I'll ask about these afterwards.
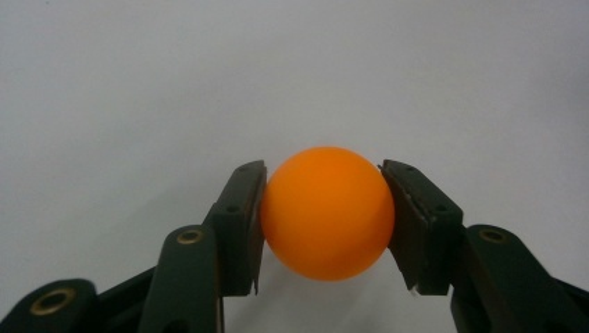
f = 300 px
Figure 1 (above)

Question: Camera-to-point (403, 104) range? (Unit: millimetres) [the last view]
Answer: Depth: 188 mm.

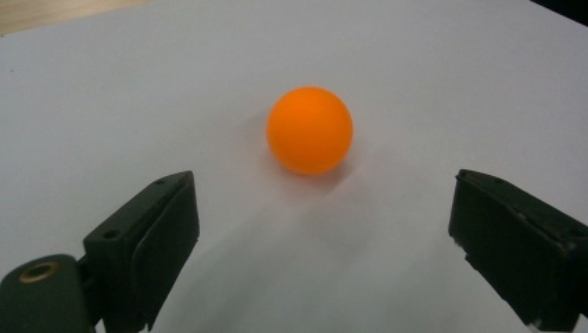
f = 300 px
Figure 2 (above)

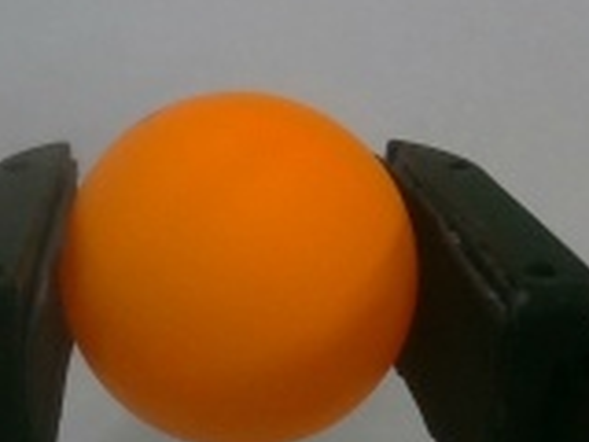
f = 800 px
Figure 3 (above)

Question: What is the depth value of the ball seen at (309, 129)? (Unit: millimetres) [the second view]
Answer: Looks like 125 mm.

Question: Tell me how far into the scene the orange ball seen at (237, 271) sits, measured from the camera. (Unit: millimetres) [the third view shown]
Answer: Its depth is about 69 mm.

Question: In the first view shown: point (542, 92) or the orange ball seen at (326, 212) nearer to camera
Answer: the orange ball seen at (326, 212)

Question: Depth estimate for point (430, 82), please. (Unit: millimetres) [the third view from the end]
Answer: About 201 mm.

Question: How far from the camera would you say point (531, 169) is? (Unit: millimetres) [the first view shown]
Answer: It's about 176 mm away.

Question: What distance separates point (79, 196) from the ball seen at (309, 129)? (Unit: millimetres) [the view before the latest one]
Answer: About 104 mm, straight-line.

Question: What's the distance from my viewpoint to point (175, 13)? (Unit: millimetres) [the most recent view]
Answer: The camera is 223 mm from point (175, 13).

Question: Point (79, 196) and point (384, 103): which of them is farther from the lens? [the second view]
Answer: Point (384, 103) is further away.

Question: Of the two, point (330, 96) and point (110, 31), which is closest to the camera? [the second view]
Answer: Point (330, 96) is closest.

